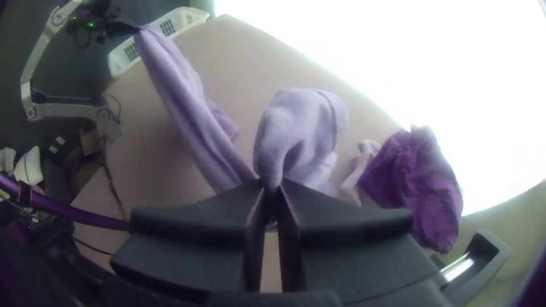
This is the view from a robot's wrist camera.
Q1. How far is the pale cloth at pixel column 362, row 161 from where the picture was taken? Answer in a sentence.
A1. The camera is separated from the pale cloth at pixel column 362, row 161 by 37.7cm.

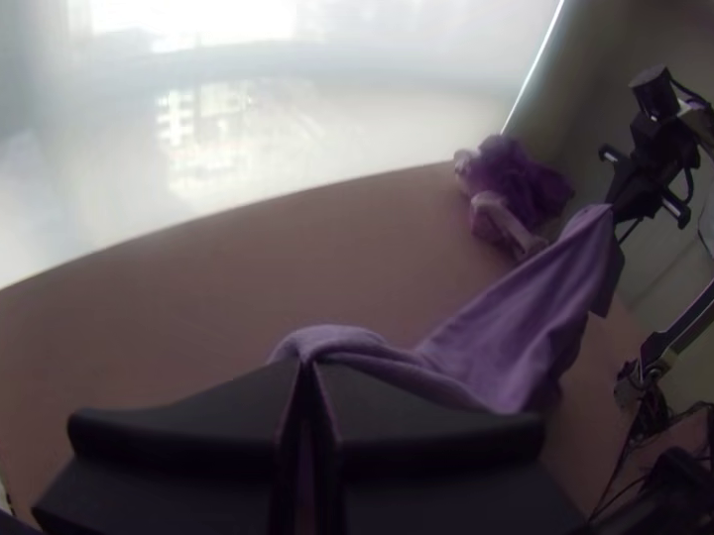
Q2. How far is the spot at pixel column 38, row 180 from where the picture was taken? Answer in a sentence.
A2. The camera is separated from the spot at pixel column 38, row 180 by 37.2cm.

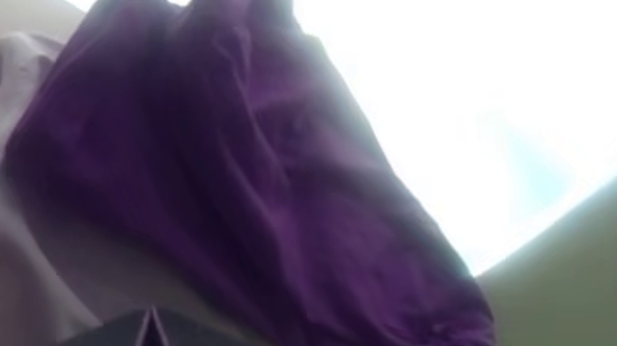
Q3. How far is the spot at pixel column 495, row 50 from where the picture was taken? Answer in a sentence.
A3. The camera is separated from the spot at pixel column 495, row 50 by 64.1cm.

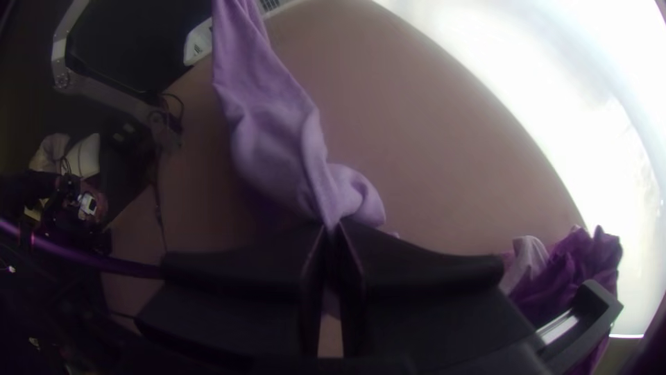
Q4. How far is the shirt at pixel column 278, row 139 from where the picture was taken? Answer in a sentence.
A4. The camera is separated from the shirt at pixel column 278, row 139 by 11.3cm.

